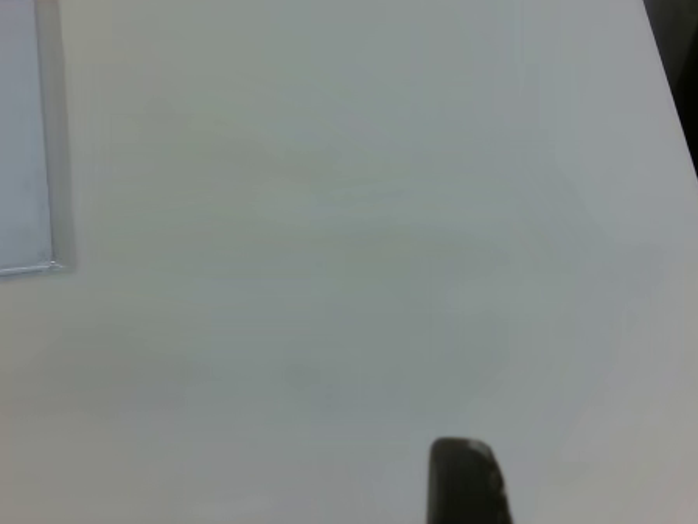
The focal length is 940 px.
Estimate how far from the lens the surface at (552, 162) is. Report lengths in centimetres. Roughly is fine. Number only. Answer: 59
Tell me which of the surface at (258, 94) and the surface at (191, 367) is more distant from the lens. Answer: surface at (258, 94)
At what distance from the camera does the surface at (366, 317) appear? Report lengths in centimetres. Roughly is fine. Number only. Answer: 52
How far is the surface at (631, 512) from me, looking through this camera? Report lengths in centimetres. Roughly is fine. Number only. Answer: 48
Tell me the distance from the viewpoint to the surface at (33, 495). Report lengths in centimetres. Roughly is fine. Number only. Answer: 46
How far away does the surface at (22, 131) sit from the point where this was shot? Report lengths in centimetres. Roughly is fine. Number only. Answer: 57
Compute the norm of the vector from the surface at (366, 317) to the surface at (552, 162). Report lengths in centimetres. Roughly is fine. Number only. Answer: 16
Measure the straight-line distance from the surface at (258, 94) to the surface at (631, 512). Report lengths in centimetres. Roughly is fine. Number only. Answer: 33
